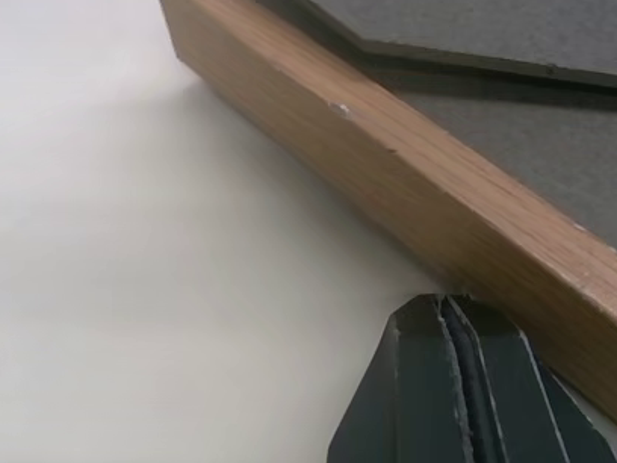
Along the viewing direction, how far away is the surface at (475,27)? Estimated at 97 mm.
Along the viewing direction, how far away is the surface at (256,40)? Estimated at 104 mm.
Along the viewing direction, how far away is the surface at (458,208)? Estimated at 83 mm.
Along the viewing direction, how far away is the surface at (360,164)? Estimated at 96 mm.
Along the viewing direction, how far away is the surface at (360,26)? Estimated at 95 mm.
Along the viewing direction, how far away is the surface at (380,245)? Estimated at 113 mm.
